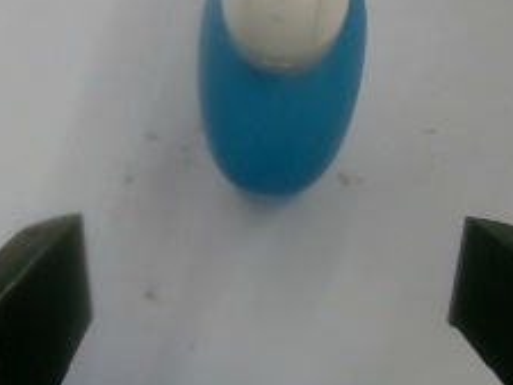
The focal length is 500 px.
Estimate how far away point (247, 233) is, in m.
0.317
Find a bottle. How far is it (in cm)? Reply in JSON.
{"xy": [283, 19], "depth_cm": 12.3}
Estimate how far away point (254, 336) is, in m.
0.319
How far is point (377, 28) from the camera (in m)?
0.305
